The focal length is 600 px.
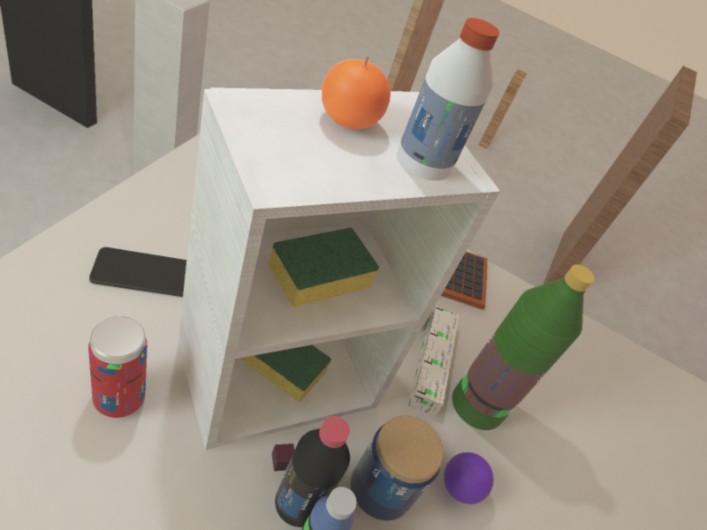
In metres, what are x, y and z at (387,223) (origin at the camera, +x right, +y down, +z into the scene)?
(0.044, -0.053, 0.774)

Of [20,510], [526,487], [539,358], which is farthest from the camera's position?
[526,487]

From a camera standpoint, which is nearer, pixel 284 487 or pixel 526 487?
pixel 284 487

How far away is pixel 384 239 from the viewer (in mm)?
785

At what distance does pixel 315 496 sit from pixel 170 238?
0.52 m

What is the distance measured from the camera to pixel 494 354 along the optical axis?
0.82 meters

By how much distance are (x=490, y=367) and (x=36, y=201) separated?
1.85 meters

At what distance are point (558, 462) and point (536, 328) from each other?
28.2cm

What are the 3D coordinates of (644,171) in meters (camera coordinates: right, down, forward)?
(0.975, -0.312, 2.012)

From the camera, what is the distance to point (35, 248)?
3.020 ft

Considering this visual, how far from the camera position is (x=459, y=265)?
1.13 m

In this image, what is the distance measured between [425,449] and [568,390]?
403 millimetres

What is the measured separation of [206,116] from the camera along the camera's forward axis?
583mm

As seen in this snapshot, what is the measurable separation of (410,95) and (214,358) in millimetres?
368

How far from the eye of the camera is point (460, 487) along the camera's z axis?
2.570ft

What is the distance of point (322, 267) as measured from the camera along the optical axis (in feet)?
2.28

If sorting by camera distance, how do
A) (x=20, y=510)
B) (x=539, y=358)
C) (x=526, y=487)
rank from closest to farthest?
(x=20, y=510) < (x=539, y=358) < (x=526, y=487)

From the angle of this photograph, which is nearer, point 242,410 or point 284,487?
point 284,487

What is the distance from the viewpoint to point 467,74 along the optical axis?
50.3 centimetres

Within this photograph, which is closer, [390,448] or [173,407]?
[390,448]

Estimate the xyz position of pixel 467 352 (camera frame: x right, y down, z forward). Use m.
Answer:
(0.193, 0.147, 1.011)

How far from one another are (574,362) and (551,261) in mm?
1667

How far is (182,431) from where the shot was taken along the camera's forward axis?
2.577ft
